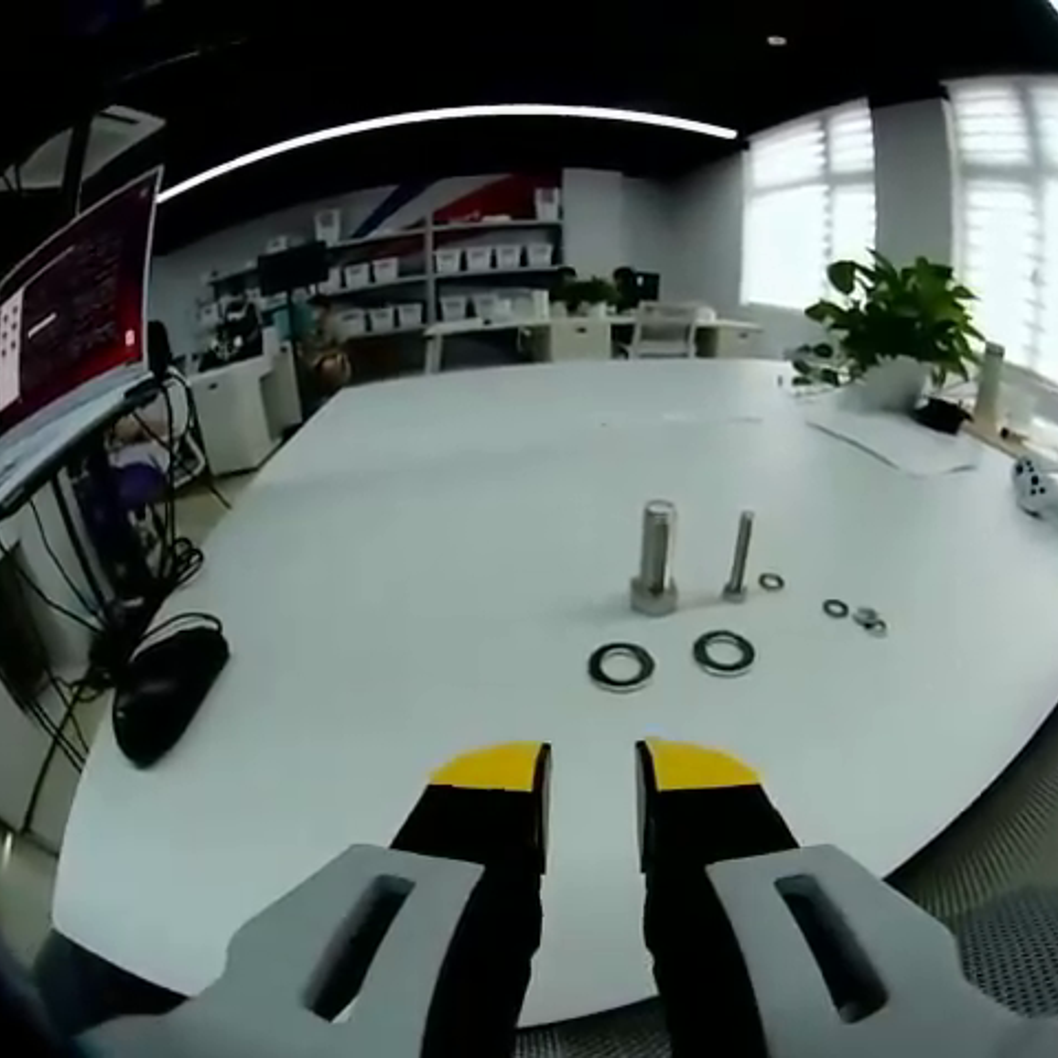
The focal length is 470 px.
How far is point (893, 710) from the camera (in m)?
0.203
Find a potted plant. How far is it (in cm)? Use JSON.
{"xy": [898, 320], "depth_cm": 73.1}
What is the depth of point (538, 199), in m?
4.363
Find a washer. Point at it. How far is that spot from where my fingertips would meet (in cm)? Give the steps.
Where the fingertips would meet: at (575, 716), depth: about 12.4 cm
Washer: at (605, 651), depth: about 26.0 cm
Forward = object depth - fingertip depth = 26.0 - 12.4 = 13.6 cm
Right of the fingertips: about 1.4 cm
Down from the fingertips: about 1.4 cm
Distance = sqrt(forward^2 + right^2 + down^2) = sqrt(13.6^2 + 1.4^2 + 1.4^2) = 13.7 cm
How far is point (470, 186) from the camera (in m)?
4.114
